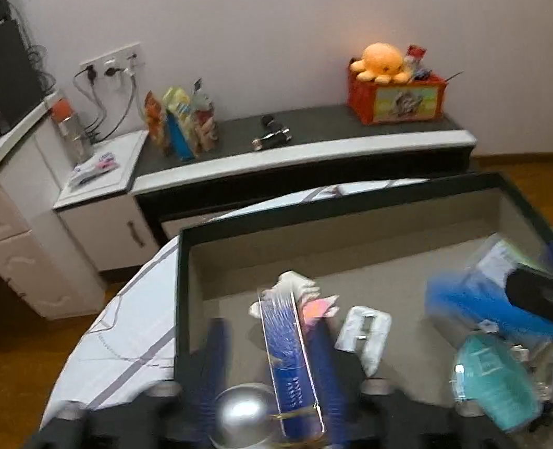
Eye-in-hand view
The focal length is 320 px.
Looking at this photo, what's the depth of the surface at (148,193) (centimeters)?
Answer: 93 cm
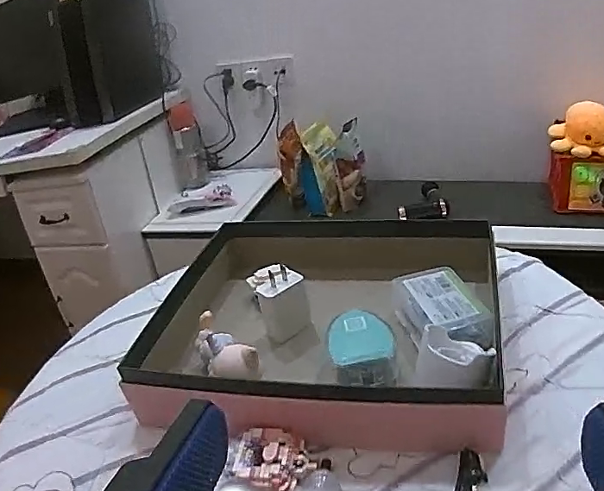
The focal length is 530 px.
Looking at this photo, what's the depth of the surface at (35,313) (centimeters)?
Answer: 200 cm
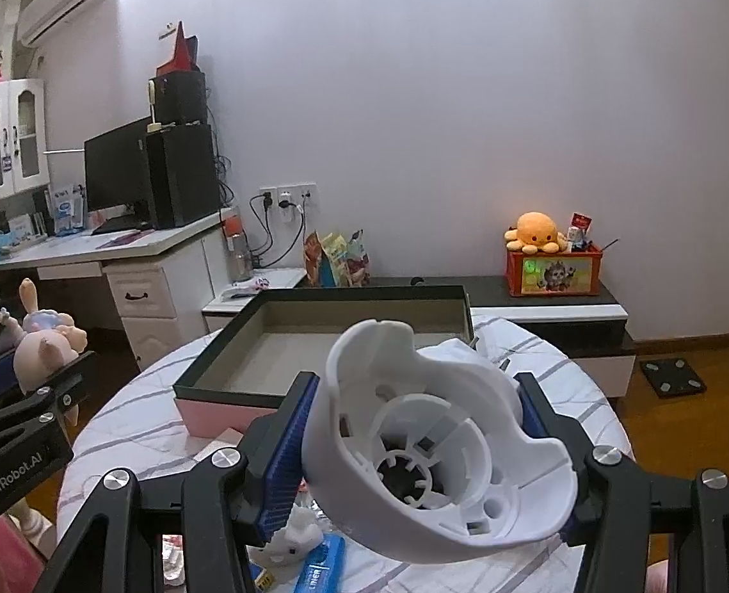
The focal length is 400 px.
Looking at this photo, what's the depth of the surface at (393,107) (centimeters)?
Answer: 132 cm
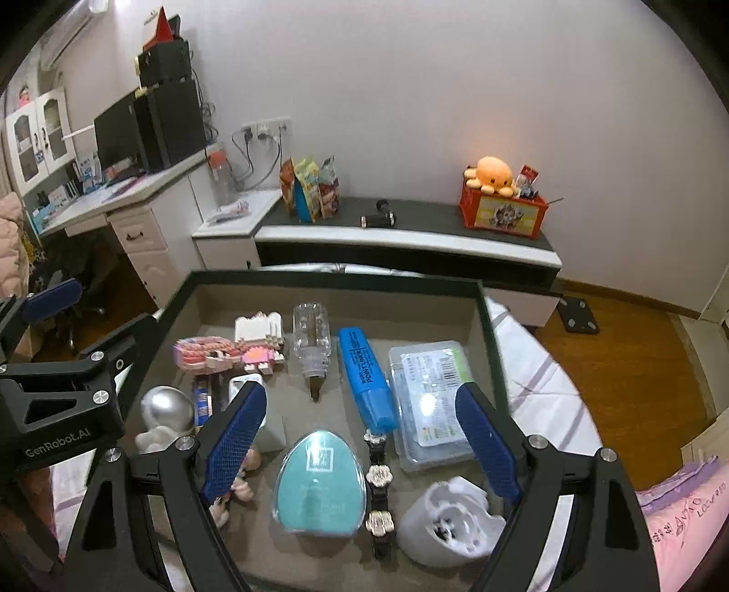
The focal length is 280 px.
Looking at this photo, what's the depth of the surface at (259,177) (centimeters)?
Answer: 115 cm
